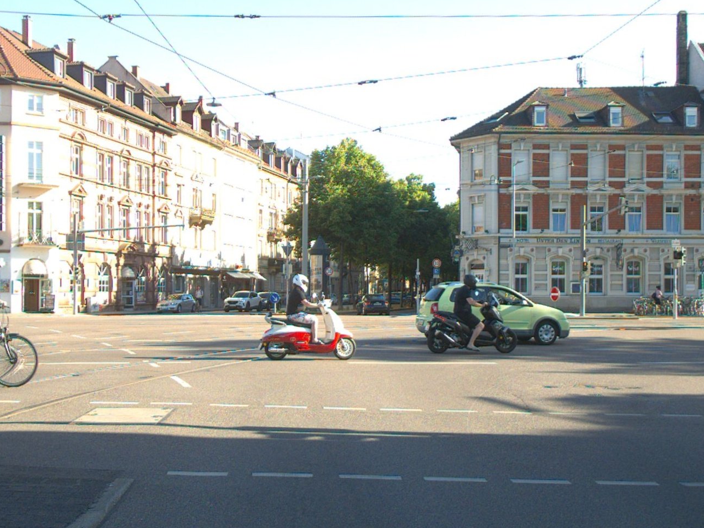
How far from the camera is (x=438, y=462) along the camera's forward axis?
25.1 ft

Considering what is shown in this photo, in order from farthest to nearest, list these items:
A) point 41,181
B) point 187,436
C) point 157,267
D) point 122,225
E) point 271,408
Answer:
point 157,267, point 122,225, point 41,181, point 271,408, point 187,436

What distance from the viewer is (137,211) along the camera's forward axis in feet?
230

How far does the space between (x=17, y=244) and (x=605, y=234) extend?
126ft

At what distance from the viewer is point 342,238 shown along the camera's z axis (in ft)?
226

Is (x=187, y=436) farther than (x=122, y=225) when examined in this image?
No

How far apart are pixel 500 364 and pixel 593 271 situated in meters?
46.6

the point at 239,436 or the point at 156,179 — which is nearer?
the point at 239,436

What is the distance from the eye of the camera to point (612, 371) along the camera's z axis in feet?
52.2

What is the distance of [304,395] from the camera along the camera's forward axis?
1178 cm

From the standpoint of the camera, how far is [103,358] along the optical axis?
55.9 ft

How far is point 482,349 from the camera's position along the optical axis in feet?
64.8

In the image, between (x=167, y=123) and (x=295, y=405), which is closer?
(x=295, y=405)

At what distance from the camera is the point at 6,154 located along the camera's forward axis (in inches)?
2219

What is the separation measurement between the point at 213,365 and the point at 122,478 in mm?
8943

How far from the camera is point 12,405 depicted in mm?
10205

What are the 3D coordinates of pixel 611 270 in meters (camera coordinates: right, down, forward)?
(17.01, 0.44, 58.84)

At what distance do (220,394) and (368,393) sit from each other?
6.76 ft

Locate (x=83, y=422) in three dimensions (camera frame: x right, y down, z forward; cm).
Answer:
(-279, 157, 905)

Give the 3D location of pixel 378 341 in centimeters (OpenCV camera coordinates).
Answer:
(67, 189, 2275)

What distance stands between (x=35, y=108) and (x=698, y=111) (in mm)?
43667

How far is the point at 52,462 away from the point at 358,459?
8.41 feet

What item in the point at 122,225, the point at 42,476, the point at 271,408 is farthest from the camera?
the point at 122,225
